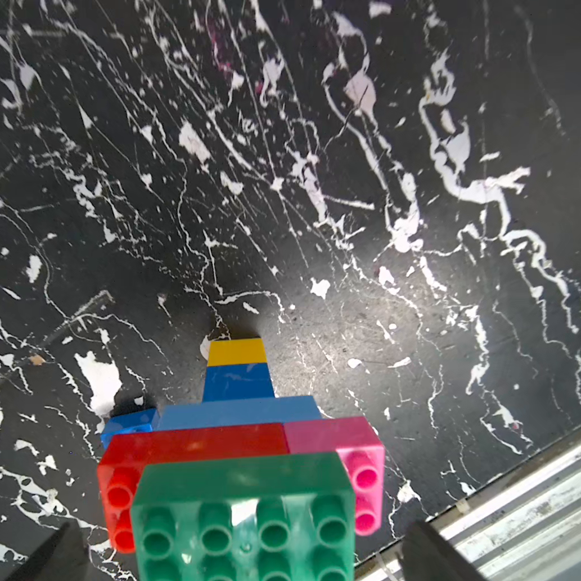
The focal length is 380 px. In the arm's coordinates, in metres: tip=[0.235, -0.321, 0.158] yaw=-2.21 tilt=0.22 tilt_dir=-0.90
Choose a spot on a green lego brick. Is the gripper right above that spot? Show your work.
Green lego brick: at (242, 526)
Where the gripper would land: (245, 519)
Gap right in the picture ≈ -0.001 m
Gap up in the picture ≈ -0.002 m
Picture right, in the arm's axes = (cos(yaw), sin(yaw)) = (cos(-2.21), sin(-2.21)) = (-0.597, -0.803)
Picture up, in the arm's axes = (-sin(yaw), cos(yaw)) = (0.803, -0.597)
Move = gap right × picture right + gap up × picture up = -0.001 × (-0.597, -0.803) + (-0.002) × (0.803, -0.597) = (-0.001, 0.002) m
Goal = tip + move = (0.235, -0.321) + (-0.001, 0.002) = (0.234, -0.319) m
Length of the move = √((-0.001)² + 0.002²) = 0.002 m
Lined up (within 0.02 m)? 0.002 < 0.02, so yes
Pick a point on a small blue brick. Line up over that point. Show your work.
Small blue brick: at (242, 381)
Where the gripper would land: (245, 519)
Gap right in the picture ≈ 0.003 m
Gap up in the picture ≈ 0.003 m
Picture right, in the arm's axes = (cos(yaw), sin(yaw)) = (cos(-2.21), sin(-2.21)) = (-0.597, -0.803)
Picture up, in the arm's axes = (-sin(yaw), cos(yaw)) = (0.803, -0.597)
Move = gap right × picture right + gap up × picture up = 0.003 × (-0.597, -0.803) + 0.003 × (0.803, -0.597) = (0.001, -0.004) m
Goal = tip + move = (0.235, -0.321) + (0.001, -0.004) = (0.236, -0.325) m
Length of the move = √(0.001² + (-0.004)²) = 0.004 m
Lined up to begin with (within 0.02 m)? 0.004 < 0.02, so yes
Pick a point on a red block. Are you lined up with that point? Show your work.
Red block: at (133, 451)
Where the gripper would land: (245, 519)
Gap right in the picture ≈ -0.037 m
Gap up in the picture ≈ 0.004 m
Picture right, in the arm's axes = (cos(yaw), sin(yaw)) = (cos(-2.21), sin(-2.21)) = (-0.597, -0.803)
Picture up, in the arm's axes = (-sin(yaw), cos(yaw)) = (0.803, -0.597)
Move = gap right × picture right + gap up × picture up = -0.037 × (-0.597, -0.803) + 0.004 × (0.803, -0.597) = (0.025, 0.027) m
Goal = tip + move = (0.235, -0.321) + (0.025, 0.027) = (0.260, -0.294) m
Length of the move = √(0.025² + 0.027²) = 0.037 m
Lined up (within 0.02 m)? 0.037 ≥ 0.02, so no
